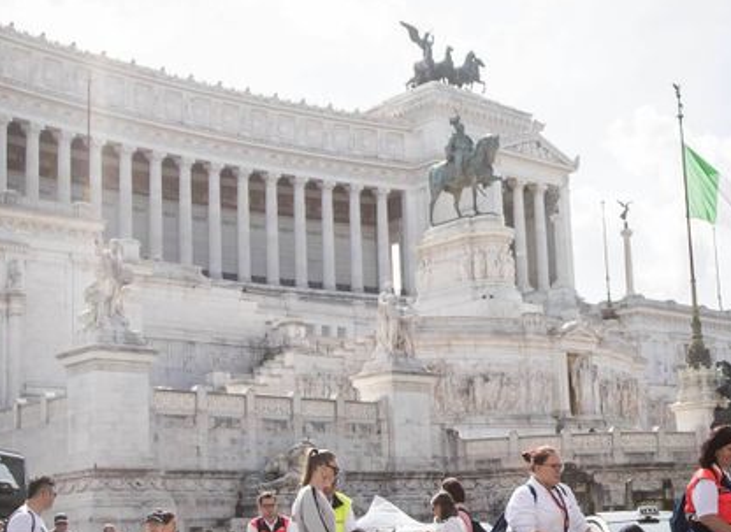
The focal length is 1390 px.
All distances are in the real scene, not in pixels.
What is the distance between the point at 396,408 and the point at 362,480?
2375 mm

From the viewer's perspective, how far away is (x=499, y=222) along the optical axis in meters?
61.5

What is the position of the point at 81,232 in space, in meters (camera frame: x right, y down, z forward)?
(-11.23, -1.32, 54.36)

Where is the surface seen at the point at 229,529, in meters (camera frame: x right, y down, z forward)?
(-3.31, 6.41, 33.56)

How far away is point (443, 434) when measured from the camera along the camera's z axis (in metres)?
39.4

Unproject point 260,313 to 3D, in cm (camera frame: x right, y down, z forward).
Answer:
(-505, 229, 6670)

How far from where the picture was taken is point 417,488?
1486 inches

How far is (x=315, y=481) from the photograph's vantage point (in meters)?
10.9

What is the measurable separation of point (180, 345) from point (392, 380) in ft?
73.6

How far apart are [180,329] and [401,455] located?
78.1 feet

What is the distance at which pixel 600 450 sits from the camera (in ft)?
133

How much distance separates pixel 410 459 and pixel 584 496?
510 centimetres

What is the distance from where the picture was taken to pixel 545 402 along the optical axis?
5246 cm

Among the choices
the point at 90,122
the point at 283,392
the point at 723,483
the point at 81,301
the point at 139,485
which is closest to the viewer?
the point at 723,483

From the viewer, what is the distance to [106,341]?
109 ft

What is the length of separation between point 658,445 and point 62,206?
25998 mm

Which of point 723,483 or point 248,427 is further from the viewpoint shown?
point 248,427

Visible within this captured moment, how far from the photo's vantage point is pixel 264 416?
36.1 metres

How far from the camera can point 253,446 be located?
117ft

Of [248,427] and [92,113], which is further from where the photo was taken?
[92,113]

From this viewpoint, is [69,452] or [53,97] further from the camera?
[53,97]

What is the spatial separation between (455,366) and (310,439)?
1596 centimetres

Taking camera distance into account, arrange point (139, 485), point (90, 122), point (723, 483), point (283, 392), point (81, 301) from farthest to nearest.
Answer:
point (90, 122) > point (81, 301) > point (283, 392) > point (139, 485) > point (723, 483)
